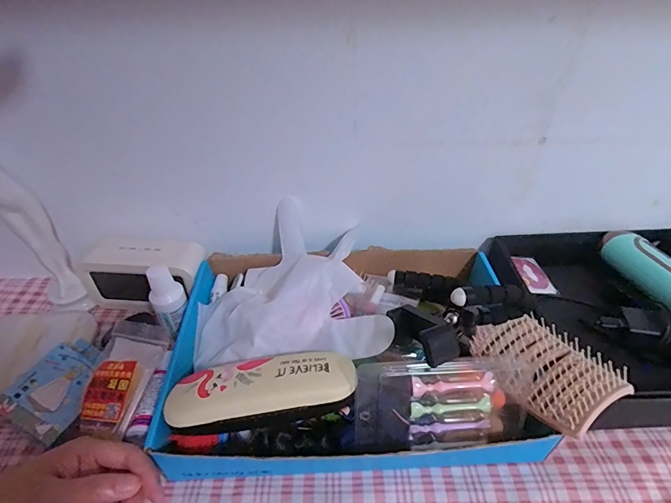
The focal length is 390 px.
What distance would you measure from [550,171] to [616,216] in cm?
12.3

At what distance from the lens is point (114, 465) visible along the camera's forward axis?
0.294 metres

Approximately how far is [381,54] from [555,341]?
0.300 meters

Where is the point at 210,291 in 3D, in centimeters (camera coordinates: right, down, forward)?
(-14.0, 4.4, 44.2)

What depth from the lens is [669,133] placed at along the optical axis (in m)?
0.416

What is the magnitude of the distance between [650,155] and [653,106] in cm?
5.9

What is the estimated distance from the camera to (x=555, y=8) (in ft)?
1.104

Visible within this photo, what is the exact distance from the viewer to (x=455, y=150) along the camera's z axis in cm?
42.2

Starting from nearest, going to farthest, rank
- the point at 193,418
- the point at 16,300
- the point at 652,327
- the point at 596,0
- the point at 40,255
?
the point at 193,418 < the point at 596,0 < the point at 652,327 < the point at 40,255 < the point at 16,300

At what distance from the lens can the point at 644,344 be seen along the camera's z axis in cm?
36.8

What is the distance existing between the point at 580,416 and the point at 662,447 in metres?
0.135

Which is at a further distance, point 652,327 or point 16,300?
point 16,300

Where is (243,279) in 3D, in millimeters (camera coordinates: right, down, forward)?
(-103, 32, 443)

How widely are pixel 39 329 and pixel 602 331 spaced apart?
1.930 feet

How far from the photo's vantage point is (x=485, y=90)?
380 mm

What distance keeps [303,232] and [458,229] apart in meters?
0.194

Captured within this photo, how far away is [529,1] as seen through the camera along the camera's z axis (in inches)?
13.17

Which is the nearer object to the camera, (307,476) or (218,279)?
(307,476)

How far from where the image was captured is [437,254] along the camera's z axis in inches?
18.70

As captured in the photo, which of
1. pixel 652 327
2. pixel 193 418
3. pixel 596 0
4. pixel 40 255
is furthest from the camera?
pixel 40 255

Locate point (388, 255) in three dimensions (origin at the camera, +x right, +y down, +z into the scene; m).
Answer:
(0.063, 0.004, 0.470)

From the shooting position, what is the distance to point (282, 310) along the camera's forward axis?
14.90 inches

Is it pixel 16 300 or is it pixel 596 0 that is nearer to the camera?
pixel 596 0
